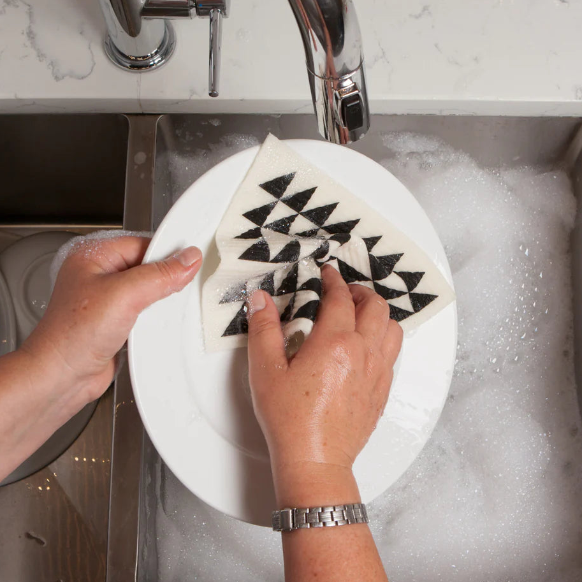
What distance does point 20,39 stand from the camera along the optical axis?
681 millimetres

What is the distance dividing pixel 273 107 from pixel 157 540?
0.49 m

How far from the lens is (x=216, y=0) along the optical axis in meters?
0.54

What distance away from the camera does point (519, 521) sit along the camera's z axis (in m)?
0.66

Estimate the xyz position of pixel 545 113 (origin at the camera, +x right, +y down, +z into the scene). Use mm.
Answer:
(290, -202, 686)

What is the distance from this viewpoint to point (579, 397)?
0.69 metres

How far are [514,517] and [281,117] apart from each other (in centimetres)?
52

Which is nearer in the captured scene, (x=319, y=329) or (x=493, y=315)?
(x=319, y=329)

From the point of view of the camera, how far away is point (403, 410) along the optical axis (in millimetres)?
553

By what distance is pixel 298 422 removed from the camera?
1.51 feet

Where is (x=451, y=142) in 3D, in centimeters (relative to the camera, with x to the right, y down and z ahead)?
(19, -18, 73)

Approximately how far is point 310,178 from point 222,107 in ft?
0.56

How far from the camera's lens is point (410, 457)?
54 cm

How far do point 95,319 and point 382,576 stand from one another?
0.30 meters

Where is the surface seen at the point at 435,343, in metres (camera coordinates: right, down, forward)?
(0.13, 0.05, 0.56)

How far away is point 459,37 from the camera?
2.21 feet

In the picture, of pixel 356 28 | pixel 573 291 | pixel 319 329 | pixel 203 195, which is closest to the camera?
pixel 356 28

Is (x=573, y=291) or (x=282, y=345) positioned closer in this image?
(x=282, y=345)

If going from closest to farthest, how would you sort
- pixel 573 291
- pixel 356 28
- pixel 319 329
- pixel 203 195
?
pixel 356 28 < pixel 319 329 < pixel 203 195 < pixel 573 291

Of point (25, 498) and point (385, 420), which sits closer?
point (385, 420)

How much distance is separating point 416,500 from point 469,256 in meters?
0.29

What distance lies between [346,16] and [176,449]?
373mm

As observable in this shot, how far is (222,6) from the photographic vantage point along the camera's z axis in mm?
550
